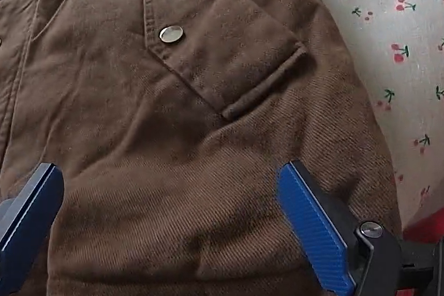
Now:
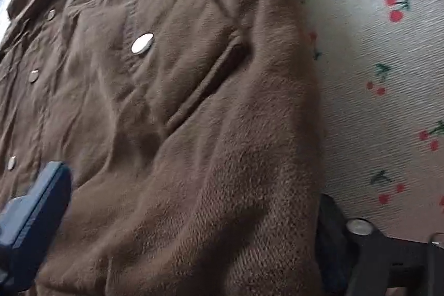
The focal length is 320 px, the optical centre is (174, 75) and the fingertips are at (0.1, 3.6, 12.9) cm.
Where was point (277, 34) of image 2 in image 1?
[337, 51]
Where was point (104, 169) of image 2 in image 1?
[120, 152]
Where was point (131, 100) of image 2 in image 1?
[169, 85]
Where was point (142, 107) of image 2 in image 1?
[184, 94]
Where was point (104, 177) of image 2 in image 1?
[123, 160]
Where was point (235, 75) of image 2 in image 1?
[301, 78]
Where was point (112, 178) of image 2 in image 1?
[137, 161]
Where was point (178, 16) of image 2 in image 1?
[226, 17]
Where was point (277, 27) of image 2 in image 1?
[335, 46]
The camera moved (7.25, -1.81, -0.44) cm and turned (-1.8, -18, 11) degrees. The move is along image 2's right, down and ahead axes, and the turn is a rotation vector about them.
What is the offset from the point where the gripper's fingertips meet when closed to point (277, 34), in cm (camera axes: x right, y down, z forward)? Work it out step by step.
Same point in image 1: (337, 51)
Lens distortion: too large to triangulate
Depth ≈ 11.9 cm
Right of the camera ≈ 4.0 cm
Down from the camera ≈ -1.6 cm
From the fingertips = (right, down, depth) − fingertips = (4.0, -1.6, 11.9) − (0.1, 3.6, 12.9) = (3.9, -5.2, -1.0) cm
Between the fingers? no
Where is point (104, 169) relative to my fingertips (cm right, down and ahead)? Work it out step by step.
Same point in image 1: (120, 152)
Lens distortion: small
With the camera's turn undone = (120, 152) rotated by (1.8, 18, -11) degrees = (236, 141)
Disparity in x = 236 − 104 = 132 px
Pixels from centre = 236 − 174 = 62 px
Depth = (focal length × move right − pixels from centre × move ahead) / disparity = (320 × 7.25 − 62 × (-0.44)) / 132 = (2320 − (-27.28)) / 132 = 2347.28 / 132 = 17.8 cm
Right of the camera ≈ -4.1 cm
Down from the camera ≈ 5.5 cm
From the fingertips = (right, down, depth) − fingertips = (-4.1, 5.5, 17.8) − (0.1, 3.6, 12.9) = (-4.2, 1.9, 4.9) cm
Between the fingers? no
